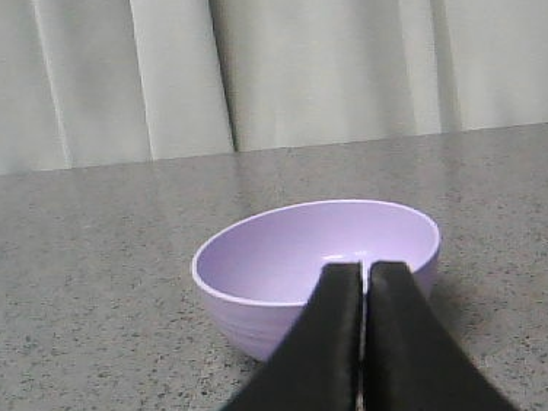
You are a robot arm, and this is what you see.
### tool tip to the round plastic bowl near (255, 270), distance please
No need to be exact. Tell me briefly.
321 mm in a straight line.

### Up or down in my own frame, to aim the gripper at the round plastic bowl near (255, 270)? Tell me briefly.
Go down.

